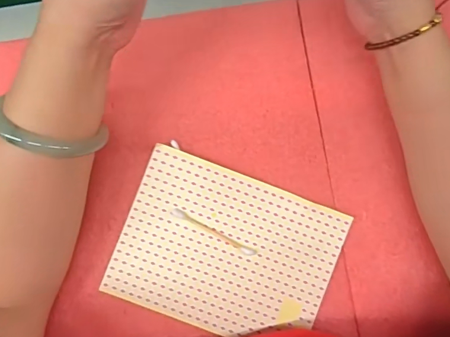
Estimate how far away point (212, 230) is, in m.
0.299
